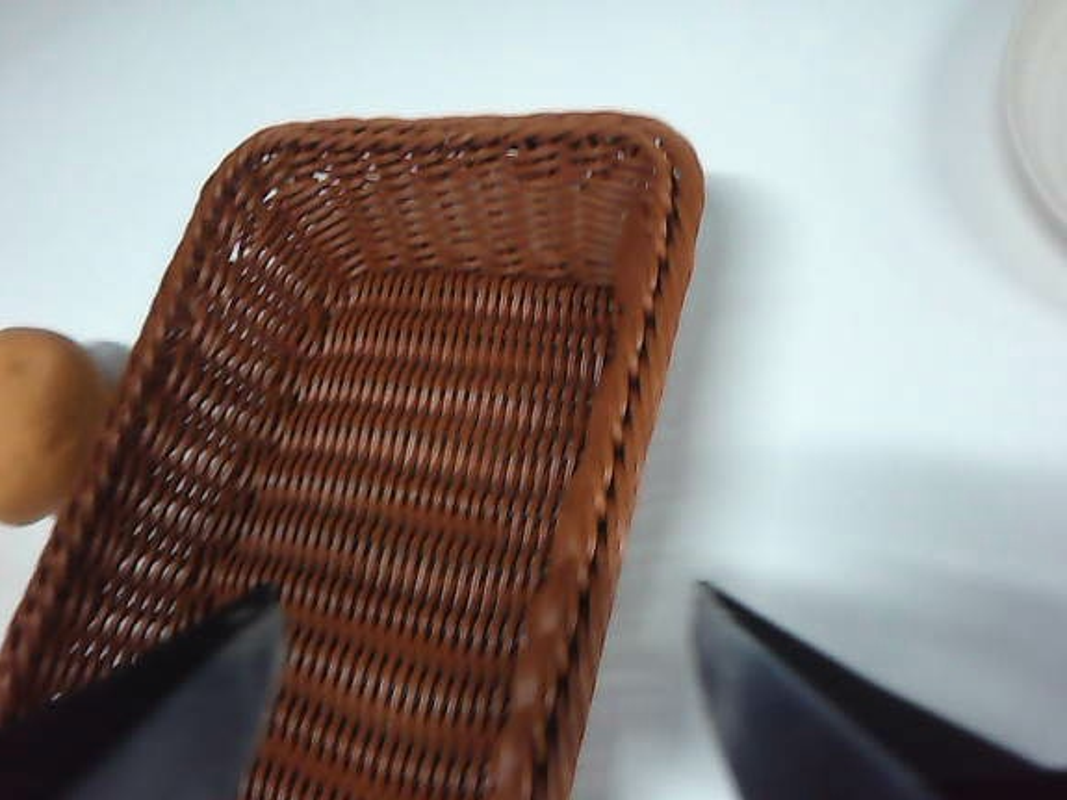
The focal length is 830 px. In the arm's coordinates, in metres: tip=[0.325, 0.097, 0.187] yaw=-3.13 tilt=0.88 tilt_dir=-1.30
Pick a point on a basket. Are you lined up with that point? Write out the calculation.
Basket: at (438, 483)
Spot straight below the gripper: (646, 768)
Gap right in the picture: about -0.068 m
Gap up in the picture: about 0.101 m
Picture right, in the arm's axes = (cos(yaw), sin(yaw)) = (cos(-3.13), sin(-3.13)) = (-1.000, -0.012)
Picture up, in the arm's axes = (-sin(yaw), cos(yaw)) = (0.012, -1.000)
Move = gap right * picture right + gap up * picture up = -0.068 * (-1.000, -0.012) + 0.101 * (0.012, -1.000) = (0.069, -0.100) m
Goal = tip + move = (0.325, 0.097) + (0.069, -0.100) = (0.394, -0.003) m
Length of the move = sqrt(0.069^2 + (-0.100)^2) = 0.121 m
Lined up (within 0.02 m)? 0.121 >= 0.02, so no
